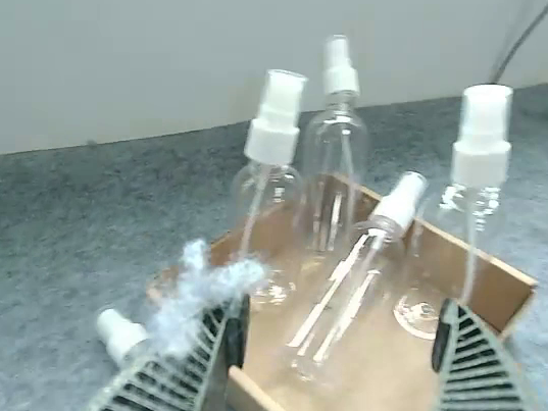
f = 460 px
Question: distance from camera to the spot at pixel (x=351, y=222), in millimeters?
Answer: 290 mm

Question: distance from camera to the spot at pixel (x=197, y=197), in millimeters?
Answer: 377 mm

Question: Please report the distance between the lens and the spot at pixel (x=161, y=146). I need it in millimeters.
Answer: 435 mm

